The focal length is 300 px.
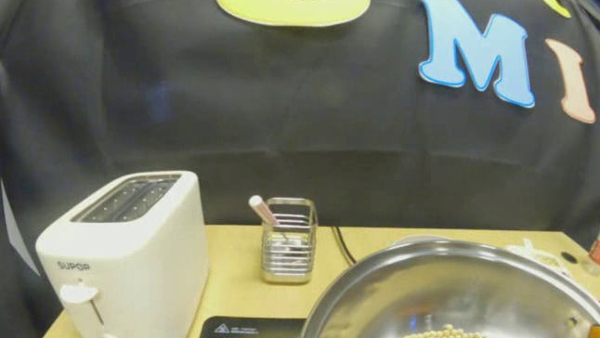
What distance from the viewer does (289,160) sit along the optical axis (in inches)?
23.99

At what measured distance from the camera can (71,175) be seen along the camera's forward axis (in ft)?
1.752

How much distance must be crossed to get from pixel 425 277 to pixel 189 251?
27.1cm

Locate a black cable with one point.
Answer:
(341,244)

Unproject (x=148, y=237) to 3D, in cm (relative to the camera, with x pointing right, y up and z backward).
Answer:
(-12.9, -6.1, -22.2)

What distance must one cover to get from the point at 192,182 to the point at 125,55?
1.278 ft

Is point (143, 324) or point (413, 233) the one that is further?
point (413, 233)

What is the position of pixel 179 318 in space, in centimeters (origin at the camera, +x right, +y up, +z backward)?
(-13.2, -18.1, -26.5)

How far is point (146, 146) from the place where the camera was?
1.827 feet

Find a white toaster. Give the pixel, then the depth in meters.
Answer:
(129, 266), 0.199 meters

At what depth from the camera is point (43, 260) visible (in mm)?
179

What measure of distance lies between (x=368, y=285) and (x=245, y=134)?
0.454m

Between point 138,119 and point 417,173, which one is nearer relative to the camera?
point 138,119

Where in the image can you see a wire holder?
[287,241]

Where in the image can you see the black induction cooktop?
[241, 337]

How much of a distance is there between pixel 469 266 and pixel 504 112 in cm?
62.2

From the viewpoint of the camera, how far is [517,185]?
2.241ft

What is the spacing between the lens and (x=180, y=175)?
0.396 meters

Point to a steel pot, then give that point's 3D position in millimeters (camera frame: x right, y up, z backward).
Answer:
(462, 334), at (153, -153, -197)

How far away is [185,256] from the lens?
1.025 feet

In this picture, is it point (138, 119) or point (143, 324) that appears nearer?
point (143, 324)

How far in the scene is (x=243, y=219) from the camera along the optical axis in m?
0.632
